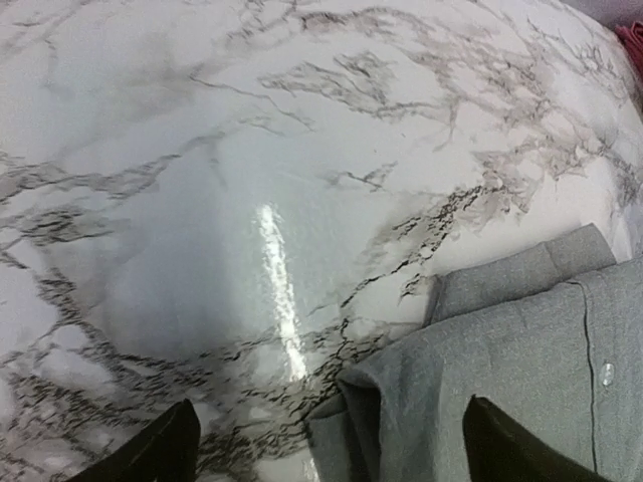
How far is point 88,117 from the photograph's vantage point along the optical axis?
118 millimetres

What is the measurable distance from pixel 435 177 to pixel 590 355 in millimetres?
122

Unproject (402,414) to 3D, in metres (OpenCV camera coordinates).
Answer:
(0.026, 0.058, 0.107)

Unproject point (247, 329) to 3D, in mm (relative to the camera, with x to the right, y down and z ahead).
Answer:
(-31, 31, 124)

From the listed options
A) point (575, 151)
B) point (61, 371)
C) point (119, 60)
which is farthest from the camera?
point (575, 151)

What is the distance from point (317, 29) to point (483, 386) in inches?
7.31

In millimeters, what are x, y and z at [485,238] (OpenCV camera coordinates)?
(80, -5, 160)

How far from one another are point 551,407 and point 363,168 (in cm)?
14.0

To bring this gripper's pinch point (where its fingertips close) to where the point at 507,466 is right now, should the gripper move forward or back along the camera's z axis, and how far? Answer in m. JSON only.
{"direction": "back", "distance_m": 0.030}

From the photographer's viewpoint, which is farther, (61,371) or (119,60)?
(119,60)

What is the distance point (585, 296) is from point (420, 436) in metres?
0.108

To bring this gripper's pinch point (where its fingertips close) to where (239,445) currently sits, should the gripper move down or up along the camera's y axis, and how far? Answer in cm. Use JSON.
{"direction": "down", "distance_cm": 2.5}

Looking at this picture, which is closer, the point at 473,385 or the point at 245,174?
the point at 473,385

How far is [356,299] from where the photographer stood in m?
0.137

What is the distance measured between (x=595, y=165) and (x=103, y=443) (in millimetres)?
350

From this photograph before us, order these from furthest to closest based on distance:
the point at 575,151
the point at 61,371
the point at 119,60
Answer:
the point at 575,151
the point at 119,60
the point at 61,371

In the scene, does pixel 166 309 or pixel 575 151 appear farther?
pixel 575 151

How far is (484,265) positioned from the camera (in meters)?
0.148

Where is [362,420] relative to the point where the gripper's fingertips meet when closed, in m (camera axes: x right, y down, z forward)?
(0.012, 0.013, 0.025)

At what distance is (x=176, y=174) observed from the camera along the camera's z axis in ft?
0.413

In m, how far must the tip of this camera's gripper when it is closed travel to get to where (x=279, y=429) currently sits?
0.039

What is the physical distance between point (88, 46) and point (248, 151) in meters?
0.109

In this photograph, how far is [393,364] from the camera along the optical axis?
114 mm

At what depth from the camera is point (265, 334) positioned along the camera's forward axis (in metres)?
0.125

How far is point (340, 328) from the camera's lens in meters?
0.133

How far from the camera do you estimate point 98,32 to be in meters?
0.124

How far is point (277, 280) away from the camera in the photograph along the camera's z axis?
13.0 centimetres
